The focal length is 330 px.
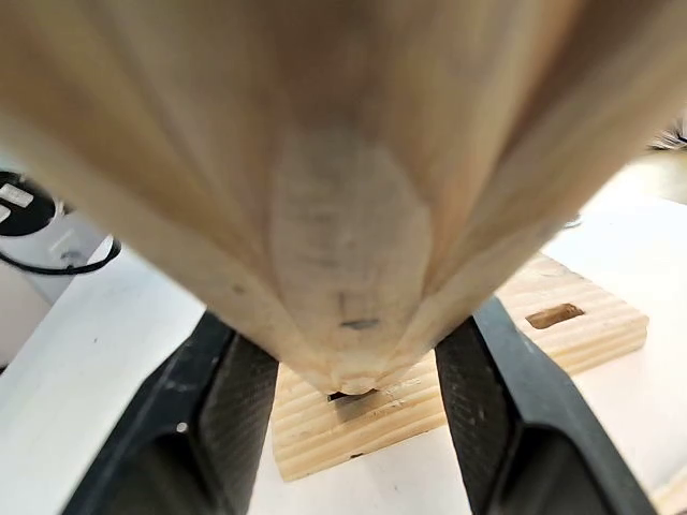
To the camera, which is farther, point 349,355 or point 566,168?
point 349,355

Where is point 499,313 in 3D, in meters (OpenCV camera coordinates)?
(0.031, 0.009, 0.067)

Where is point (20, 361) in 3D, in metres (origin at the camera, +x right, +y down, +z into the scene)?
(-0.307, 0.086, 0.300)

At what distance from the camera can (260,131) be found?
37mm

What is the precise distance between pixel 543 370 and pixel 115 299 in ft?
1.393

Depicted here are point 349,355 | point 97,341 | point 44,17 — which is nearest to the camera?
point 44,17

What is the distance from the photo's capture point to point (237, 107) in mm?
36

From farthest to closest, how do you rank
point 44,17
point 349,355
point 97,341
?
point 97,341, point 349,355, point 44,17

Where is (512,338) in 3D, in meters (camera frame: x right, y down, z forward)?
(0.031, 0.013, 0.062)

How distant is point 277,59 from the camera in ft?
0.108

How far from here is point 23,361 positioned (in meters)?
0.299

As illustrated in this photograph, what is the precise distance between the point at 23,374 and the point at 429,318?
1.252ft

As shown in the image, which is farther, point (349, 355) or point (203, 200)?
point (349, 355)

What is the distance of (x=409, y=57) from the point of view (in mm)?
33

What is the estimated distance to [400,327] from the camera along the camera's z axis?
0.065 metres

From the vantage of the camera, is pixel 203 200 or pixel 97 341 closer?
pixel 203 200

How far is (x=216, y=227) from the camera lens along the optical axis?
0.148ft

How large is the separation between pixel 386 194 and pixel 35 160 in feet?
0.133

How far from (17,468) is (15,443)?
26mm

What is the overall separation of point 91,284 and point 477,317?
483 millimetres

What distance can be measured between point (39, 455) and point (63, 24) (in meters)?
0.290

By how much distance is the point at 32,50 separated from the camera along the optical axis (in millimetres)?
30

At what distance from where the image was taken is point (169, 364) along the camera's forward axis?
6.1 centimetres
